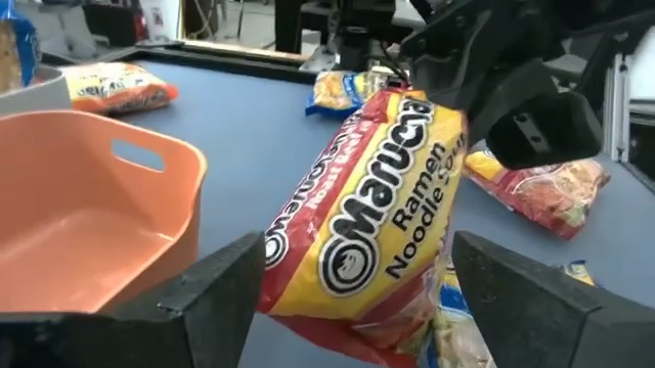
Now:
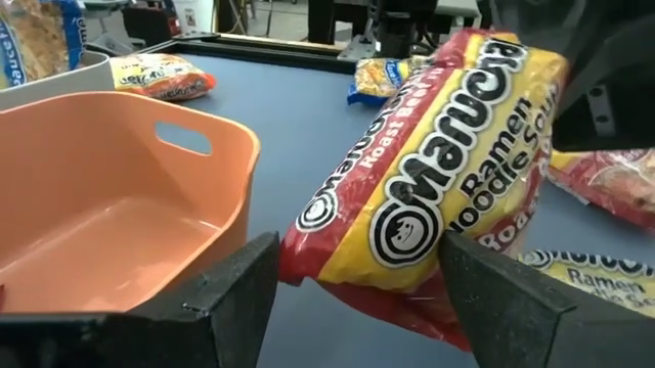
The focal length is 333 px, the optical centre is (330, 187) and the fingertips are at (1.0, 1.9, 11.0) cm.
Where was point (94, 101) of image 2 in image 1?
[49, 120]
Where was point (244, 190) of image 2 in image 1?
[192, 205]
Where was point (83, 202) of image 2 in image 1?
[38, 215]
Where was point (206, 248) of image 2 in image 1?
[157, 258]
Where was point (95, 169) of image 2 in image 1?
[51, 183]
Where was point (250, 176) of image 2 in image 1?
[198, 192]
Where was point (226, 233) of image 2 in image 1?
[177, 244]
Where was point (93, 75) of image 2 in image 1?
[48, 91]
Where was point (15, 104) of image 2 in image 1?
out of view
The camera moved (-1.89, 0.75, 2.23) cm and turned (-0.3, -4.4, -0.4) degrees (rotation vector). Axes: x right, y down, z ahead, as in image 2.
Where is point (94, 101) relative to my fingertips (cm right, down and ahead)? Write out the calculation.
Match in image 1: (49, 120)
Lens distortion: small
With the camera's turn undone = (49, 120) rotated by (0.3, 4.4, 0.4) degrees = (90, 120)
Shift in y = 120 - 101 = 19 px
Pixels from centre = 120 - 187 = -67 px
Depth = (focal length * move down - pixels from centre * move ahead) / shift = (333 * 0.75 - (-67) * 2.23) / 19 = (249.75 - (-149.41)) / 19 = 399.16 / 19 = 21.0 cm
Right of the camera ~ -15.1 cm
Down from the camera ~ -5.5 cm
From the fingertips = (right, down, depth) - fingertips = (-15.1, -5.5, 21.0) - (1.0, 1.9, 11.0) = (-16.1, -7.4, 10.0) cm
Would closing now pinch that exact spot? no
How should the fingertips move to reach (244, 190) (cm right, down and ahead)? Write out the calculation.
Match in image 1: (192, 205)
Lens distortion: small
With the camera's turn undone = (192, 205) rotated by (0.3, 4.4, 0.4) degrees = (221, 202)
Shift in x = 221 - 244 = -23 px
Pixels from centre = 221 - 330 = -109 px
Depth = (focal length * move right - pixels from centre * move ahead) / shift = (333 * (-1.89) - (-109) * 2.23) / (-23) = (-629.37 - (-243.07)) / (-23) = -386.3 / (-23) = 16.8 cm
Right of the camera = (x - centre x) * depth / focal length = (244 - 330) * 16.8 / 333 = -4.3 cm
Down from the camera = (y - centre y) * depth / focal length = (190 - 187) * 16.8 / 333 = 0.2 cm
From the fingertips = (right, down, depth) - fingertips = (-4.3, 0.2, 16.8) - (1.0, 1.9, 11.0) = (-5.3, -1.7, 5.8) cm
Would closing now pinch that exact spot? no
